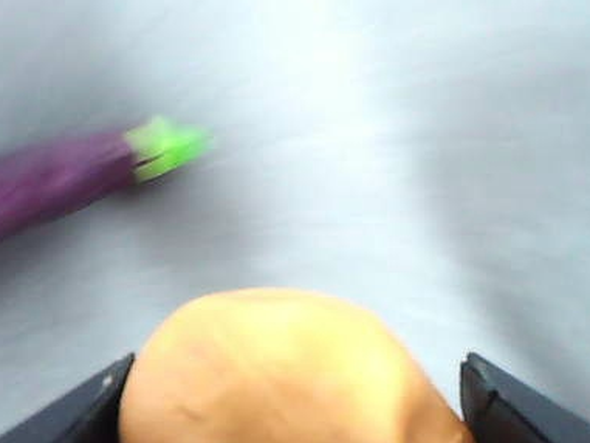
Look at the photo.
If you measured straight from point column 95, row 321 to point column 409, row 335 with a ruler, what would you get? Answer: ~15.3 cm
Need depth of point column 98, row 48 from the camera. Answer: ~35.8 cm
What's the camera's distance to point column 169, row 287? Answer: ~33.3 cm
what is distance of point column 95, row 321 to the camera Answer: ~32.0 cm
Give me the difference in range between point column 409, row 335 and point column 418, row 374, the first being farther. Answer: ~23.7 cm
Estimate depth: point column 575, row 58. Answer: ~42.2 cm
